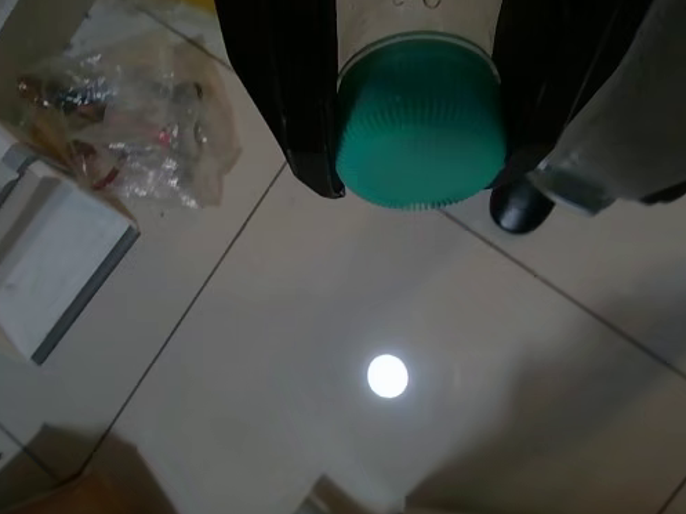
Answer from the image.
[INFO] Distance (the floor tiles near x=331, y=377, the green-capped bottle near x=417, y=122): 57.9 cm.
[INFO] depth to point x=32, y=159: 62.2 cm.
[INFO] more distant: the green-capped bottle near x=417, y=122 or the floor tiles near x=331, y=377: The floor tiles.
